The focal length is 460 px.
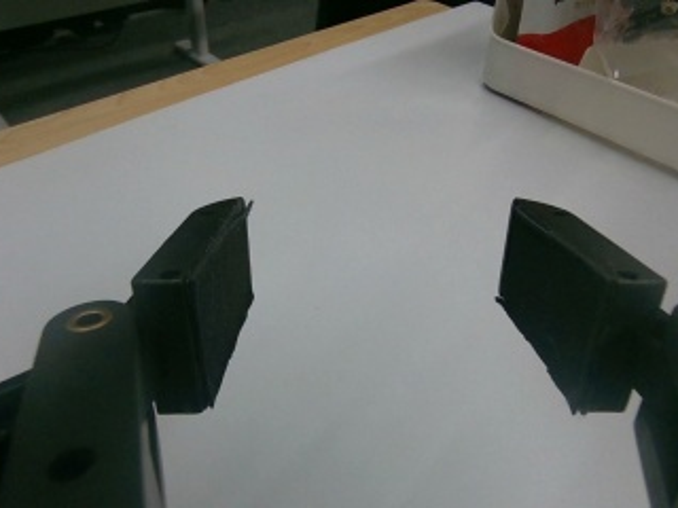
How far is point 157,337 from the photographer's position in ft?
0.252

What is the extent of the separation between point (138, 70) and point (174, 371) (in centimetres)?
192.3

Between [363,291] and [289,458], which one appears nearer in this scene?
[289,458]

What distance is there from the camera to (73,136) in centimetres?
35.2

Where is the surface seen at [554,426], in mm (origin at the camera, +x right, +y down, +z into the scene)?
(98, 78, 205)

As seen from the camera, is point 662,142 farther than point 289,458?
Yes

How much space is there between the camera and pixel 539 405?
21.2cm

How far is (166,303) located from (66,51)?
2131mm

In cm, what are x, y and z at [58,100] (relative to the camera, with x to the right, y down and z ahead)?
(-93.1, -51.0, 153.7)

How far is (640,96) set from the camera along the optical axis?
13.37 inches

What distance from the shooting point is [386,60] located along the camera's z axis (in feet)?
1.498

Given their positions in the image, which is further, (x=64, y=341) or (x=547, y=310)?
(x=547, y=310)

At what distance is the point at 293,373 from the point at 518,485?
107 mm

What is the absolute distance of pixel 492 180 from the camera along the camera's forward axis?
0.332 m

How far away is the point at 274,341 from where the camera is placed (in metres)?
0.225

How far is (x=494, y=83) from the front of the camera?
418 mm

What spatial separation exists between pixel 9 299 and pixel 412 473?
208 mm
